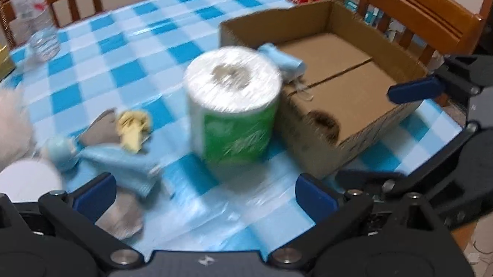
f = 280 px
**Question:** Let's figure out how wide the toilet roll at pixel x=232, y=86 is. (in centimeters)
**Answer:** 8.6cm

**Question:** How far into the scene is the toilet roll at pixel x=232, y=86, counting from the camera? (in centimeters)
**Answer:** 27.0cm

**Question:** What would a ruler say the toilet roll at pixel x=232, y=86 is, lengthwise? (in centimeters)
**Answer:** 12.9cm

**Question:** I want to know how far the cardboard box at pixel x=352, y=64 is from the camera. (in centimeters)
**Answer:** 42.2cm

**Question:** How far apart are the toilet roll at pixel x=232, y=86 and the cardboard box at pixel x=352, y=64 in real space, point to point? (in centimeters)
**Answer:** 27.6cm

